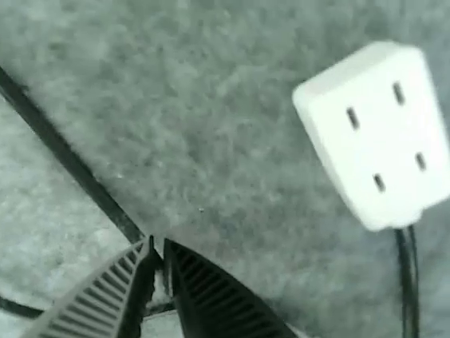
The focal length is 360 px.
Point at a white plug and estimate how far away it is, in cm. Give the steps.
Position in the image: (369, 112)
Edge pixels: (348, 57), (421, 212)
Span in pixels = √((421 - 348)² + (212 - 57)²) = 171 px
True span ≈ 5.1 cm
Depth = focal length · true span / span in pixels = 360 · 5.1 / 171 = 10.7 cm
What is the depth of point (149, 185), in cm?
11.7
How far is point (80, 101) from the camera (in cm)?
10.8
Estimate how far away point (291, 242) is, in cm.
12.2
